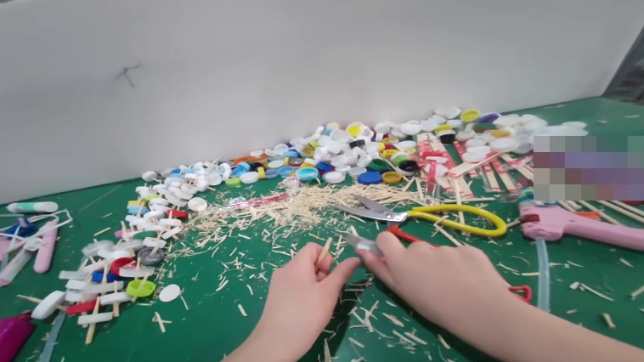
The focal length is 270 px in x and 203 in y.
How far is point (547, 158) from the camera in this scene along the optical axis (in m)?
0.675

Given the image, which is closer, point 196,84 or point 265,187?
point 265,187

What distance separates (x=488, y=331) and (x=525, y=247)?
0.173m

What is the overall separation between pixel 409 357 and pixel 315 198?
28.6cm

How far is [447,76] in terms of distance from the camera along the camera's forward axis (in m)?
0.631

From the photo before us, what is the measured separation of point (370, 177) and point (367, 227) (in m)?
0.140

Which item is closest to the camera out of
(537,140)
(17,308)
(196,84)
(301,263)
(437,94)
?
(301,263)

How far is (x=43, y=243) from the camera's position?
38.2 centimetres

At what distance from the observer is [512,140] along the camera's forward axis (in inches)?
19.75

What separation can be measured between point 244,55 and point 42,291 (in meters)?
0.651

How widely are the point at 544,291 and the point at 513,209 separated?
0.147 meters

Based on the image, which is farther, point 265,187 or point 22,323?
point 265,187

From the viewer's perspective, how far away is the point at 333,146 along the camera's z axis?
52.6 cm

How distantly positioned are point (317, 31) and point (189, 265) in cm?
63.6

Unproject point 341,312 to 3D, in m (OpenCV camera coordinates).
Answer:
(0.019, 0.175, 0.254)

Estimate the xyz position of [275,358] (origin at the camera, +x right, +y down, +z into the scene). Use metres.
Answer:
(-0.033, 0.171, 0.174)

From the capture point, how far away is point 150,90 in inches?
22.15

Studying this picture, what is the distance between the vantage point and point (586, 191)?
0.608 m

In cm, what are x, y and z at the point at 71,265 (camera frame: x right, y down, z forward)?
(-39.7, 17.6, 36.1)

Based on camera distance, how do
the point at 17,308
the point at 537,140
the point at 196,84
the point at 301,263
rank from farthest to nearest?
the point at 537,140, the point at 196,84, the point at 17,308, the point at 301,263

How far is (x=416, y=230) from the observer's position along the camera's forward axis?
35.7 centimetres

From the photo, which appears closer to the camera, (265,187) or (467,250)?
(467,250)

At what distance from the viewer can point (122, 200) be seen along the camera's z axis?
529 millimetres
